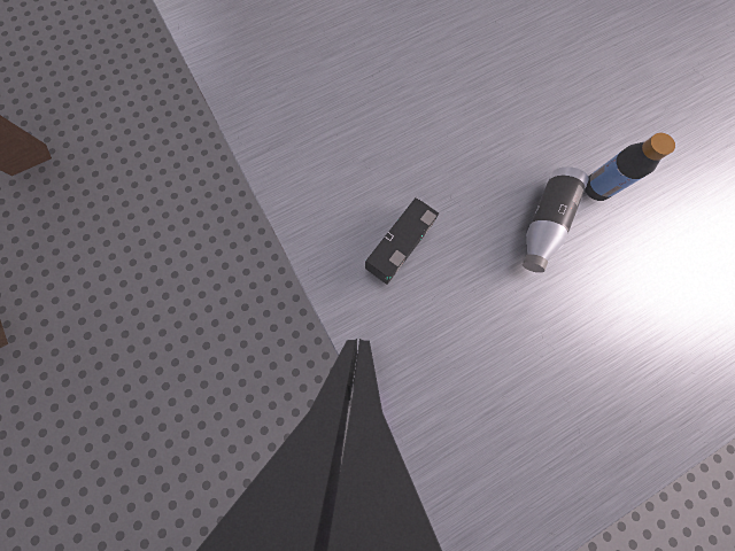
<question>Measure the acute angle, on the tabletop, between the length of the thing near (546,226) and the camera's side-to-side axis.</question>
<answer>about 64°</answer>
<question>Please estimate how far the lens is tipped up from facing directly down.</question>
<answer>about 12°</answer>
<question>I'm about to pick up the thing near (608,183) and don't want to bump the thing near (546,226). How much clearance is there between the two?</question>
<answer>about 17 millimeters</answer>
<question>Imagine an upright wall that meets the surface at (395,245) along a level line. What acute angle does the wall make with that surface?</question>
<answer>about 90°</answer>
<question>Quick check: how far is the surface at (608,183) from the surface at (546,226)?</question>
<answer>about 121 millimeters</answer>
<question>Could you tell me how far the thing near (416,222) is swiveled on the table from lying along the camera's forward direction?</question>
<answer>about 34°</answer>
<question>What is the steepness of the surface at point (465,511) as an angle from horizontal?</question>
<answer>about 0°</answer>
